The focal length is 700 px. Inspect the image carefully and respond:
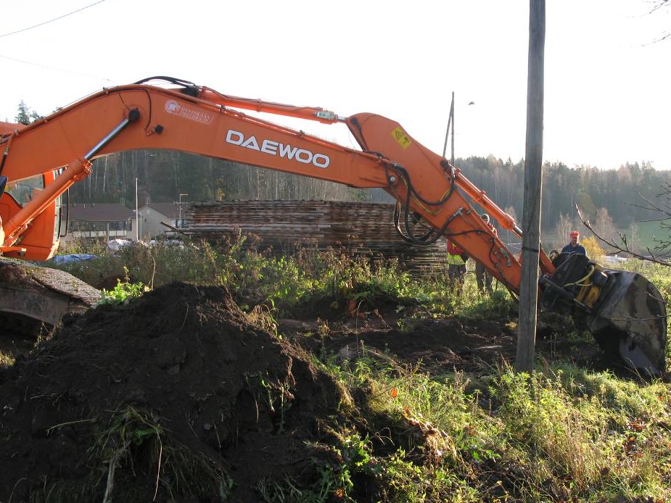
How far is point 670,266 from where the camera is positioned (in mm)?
4141

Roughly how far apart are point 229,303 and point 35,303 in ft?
14.8

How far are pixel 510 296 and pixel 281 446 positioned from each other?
873cm

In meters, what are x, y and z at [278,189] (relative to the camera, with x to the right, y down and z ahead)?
(-3.86, -4.25, 48.13)

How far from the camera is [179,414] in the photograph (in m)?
4.48

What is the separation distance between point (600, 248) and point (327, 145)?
2298 centimetres

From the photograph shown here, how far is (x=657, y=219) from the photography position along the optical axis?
5.03m

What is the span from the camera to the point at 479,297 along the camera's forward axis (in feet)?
45.4

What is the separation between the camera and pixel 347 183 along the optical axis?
29.1 feet

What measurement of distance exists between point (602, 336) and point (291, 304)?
5870mm

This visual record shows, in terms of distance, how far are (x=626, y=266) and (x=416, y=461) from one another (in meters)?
16.4

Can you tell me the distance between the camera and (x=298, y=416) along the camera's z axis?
16.2 feet

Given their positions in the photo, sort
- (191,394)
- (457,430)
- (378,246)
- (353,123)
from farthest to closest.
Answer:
(378,246) > (353,123) > (457,430) > (191,394)

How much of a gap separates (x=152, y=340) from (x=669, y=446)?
4.70 meters

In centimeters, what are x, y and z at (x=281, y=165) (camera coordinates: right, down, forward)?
(-67, -107, 875)

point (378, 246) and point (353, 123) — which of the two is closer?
point (353, 123)

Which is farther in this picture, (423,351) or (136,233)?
(136,233)

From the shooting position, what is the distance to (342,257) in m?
14.4

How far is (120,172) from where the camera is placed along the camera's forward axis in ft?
224

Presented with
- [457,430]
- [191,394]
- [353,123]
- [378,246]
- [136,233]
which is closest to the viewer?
[191,394]

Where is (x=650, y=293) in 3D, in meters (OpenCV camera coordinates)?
(3.80, 0.51, 8.20)

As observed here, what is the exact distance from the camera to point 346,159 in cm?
878

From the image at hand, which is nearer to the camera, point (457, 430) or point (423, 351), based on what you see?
point (457, 430)
